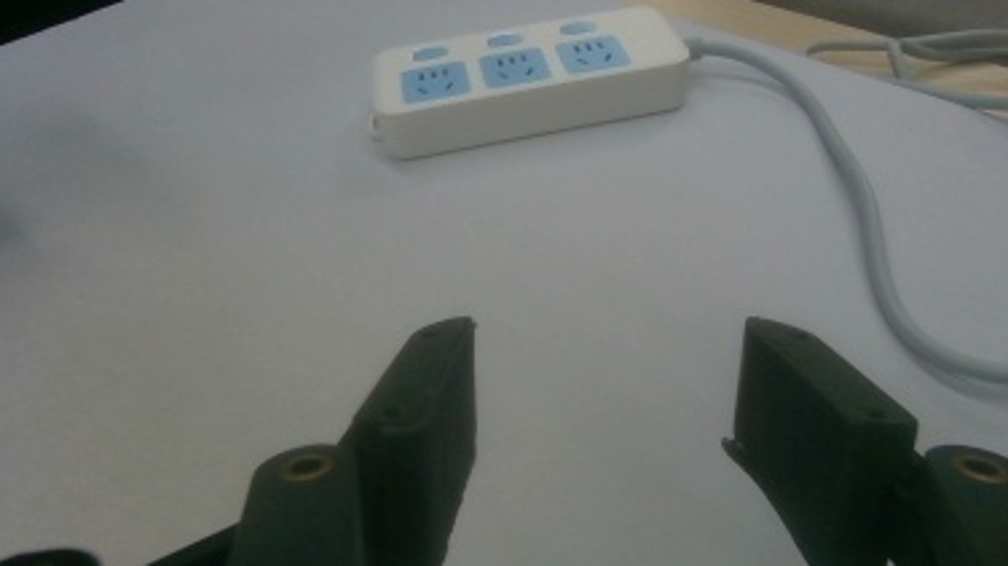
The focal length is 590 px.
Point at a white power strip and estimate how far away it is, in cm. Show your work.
Position in the image: (548, 76)
Edges: (377, 107), (686, 53)
Span in the image = √((686 − 377)² + (107 − 53)²) = 314 px
Actual span ≈ 16.3 cm
Distance from the camera = focal length × actual span / span in the image = 590 × 16.3 / 314 = 30.6 cm
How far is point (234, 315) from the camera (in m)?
0.251
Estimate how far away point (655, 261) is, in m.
0.257
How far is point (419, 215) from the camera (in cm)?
28.4
